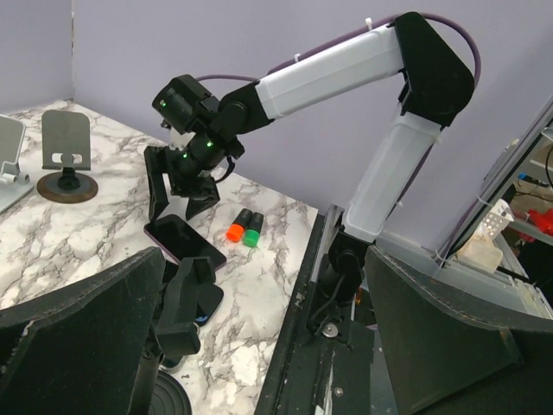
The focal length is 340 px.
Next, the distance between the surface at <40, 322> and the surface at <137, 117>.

91.4cm.

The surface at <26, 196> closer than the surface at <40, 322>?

No.

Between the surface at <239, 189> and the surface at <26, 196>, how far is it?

40.6cm.

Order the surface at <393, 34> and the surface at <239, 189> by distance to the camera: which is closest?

The surface at <393, 34>.

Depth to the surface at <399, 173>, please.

45.1cm.

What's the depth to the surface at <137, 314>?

12.0cm.

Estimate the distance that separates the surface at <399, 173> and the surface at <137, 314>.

40.1cm.

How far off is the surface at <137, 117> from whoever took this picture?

88.4cm.

